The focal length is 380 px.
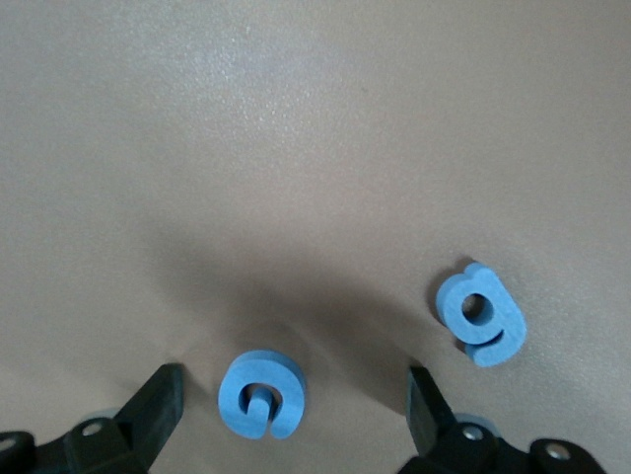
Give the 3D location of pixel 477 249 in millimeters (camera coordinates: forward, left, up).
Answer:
(137, -57, -3)

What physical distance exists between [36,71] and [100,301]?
0.084 m

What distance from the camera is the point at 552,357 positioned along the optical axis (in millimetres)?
142

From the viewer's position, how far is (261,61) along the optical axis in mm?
131

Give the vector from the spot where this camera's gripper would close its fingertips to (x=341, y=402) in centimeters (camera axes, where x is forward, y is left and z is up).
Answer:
(-1.9, -1.9, 0.1)

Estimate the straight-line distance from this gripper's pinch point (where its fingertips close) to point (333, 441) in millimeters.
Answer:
28

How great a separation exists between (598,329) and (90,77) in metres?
0.205

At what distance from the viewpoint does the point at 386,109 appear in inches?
5.19

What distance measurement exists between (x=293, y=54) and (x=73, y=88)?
0.078 m

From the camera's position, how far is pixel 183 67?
13.2 centimetres

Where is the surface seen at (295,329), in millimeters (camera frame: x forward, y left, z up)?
(143, 9, -33)

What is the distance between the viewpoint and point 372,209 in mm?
136

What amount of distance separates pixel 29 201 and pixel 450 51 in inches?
6.26

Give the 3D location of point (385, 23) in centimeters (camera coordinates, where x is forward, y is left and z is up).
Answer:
(12.8, -2.2, 7.4)

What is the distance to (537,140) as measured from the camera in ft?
0.433

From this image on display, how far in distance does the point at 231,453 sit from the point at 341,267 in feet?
0.284

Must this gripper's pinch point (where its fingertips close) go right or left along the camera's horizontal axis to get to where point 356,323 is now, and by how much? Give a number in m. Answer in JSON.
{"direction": "right", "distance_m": 0.024}

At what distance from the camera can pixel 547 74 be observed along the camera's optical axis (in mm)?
129

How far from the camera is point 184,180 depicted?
13.6cm

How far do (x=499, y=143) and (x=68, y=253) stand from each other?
0.161 metres

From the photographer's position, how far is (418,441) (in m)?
0.130
